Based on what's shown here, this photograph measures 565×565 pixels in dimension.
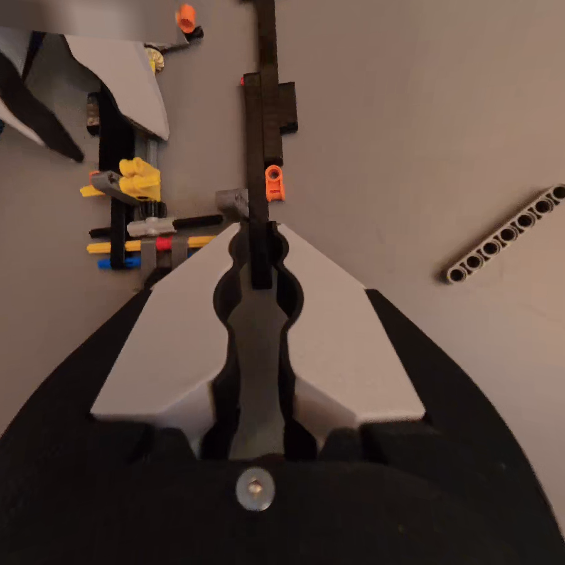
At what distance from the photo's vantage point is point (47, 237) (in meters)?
0.172

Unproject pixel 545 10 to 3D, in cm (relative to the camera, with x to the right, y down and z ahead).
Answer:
(11.0, -11.5, 14.0)

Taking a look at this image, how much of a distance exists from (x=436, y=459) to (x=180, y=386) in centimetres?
4.8

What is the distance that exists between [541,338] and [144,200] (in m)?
0.178

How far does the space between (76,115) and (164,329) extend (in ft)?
0.534

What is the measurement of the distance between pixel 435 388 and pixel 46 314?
0.608 feet

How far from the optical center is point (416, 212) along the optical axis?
0.147m

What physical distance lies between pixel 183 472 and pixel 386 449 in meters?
0.035

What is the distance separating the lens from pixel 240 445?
6.12 inches

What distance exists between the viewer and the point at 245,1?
0.159 meters

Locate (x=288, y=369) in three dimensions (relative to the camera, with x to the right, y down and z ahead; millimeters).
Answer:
(1, 19, 74)

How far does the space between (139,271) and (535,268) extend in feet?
0.570

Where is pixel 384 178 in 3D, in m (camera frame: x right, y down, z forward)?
(0.045, -0.046, 0.149)

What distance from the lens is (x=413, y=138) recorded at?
0.483 feet

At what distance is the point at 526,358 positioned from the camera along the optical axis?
5.51 inches

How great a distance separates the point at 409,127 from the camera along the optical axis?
0.148 m

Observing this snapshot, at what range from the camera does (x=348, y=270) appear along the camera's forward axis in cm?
15.0

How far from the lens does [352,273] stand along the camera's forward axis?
15.0cm
